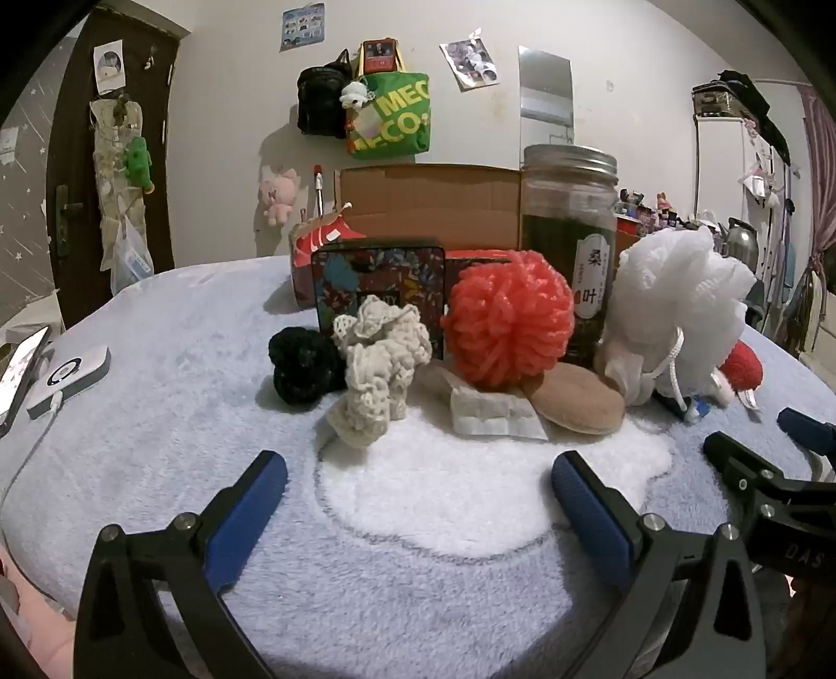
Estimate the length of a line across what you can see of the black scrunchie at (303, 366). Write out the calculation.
True size ≈ 3.6 cm
Edges: (301, 326), (315, 404)
Size in the image = √((315 − 301)² + (404 − 326)²) = 79 px
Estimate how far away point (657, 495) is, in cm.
9.0
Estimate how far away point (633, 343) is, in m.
0.138
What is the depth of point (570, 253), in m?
0.146
